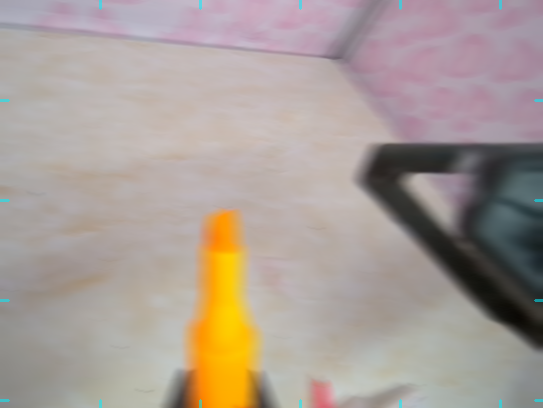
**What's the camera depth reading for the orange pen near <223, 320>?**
Around 0.061 metres

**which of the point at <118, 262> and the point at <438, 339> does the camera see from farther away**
The point at <438, 339>

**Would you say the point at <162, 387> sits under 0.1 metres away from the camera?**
No

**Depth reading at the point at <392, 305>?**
Around 0.414 metres

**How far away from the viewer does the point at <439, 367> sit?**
Around 0.396 metres

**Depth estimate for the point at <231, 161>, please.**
Around 0.412 metres

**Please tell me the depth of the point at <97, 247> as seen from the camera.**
Around 0.258 metres

